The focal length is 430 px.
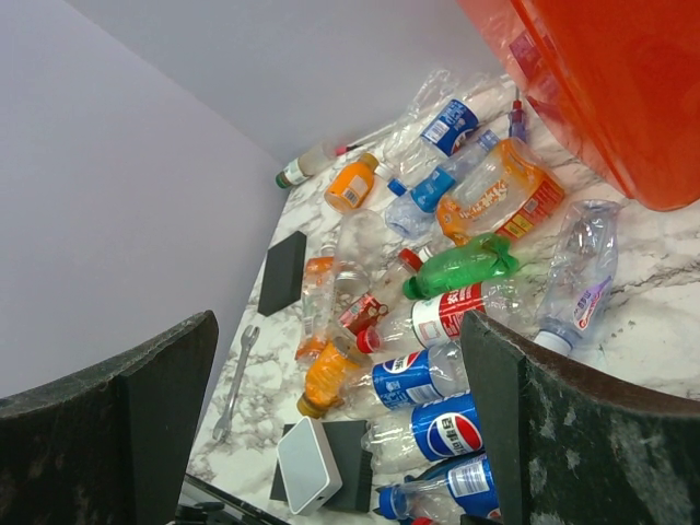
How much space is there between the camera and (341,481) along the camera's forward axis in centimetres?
50.5

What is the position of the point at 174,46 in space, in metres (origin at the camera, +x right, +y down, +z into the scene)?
(-0.363, -0.444, 0.859)

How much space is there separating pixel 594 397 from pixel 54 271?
0.868 metres

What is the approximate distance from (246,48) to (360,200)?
1.212 ft

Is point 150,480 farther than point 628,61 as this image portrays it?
No

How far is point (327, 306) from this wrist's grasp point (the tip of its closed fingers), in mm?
526

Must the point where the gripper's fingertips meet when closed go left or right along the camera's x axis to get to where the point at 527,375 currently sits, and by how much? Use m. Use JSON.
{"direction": "right", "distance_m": 0.043}

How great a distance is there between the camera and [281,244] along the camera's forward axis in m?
0.906

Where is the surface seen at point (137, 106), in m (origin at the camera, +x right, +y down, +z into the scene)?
(-0.446, -0.328, 0.876)

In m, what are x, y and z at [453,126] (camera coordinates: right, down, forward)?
(0.154, -0.215, 0.658)

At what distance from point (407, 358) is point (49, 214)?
0.675 m

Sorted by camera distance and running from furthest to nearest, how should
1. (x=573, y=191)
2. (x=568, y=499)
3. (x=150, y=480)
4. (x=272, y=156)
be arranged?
(x=272, y=156) > (x=573, y=191) > (x=150, y=480) > (x=568, y=499)

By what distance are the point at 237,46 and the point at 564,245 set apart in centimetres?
69.9

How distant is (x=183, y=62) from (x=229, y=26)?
0.545ft

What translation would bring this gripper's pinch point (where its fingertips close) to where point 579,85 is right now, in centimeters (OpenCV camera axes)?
(17.9, -15.8, 17.7)

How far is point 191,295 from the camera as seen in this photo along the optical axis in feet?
2.956

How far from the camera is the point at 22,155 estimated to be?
0.727 metres

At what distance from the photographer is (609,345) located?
0.403 m

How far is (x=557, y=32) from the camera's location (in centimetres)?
28.6

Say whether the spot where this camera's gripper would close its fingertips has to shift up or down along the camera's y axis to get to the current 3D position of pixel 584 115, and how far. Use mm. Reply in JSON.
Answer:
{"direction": "up", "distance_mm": 150}

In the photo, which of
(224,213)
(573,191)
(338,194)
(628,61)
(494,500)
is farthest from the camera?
(224,213)

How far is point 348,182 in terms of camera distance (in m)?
0.781

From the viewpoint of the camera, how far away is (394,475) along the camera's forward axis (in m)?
0.492

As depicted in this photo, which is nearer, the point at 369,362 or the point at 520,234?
the point at 520,234

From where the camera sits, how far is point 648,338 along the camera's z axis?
38.3 cm

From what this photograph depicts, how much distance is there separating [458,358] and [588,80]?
0.279 metres

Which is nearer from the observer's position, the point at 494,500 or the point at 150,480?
the point at 150,480
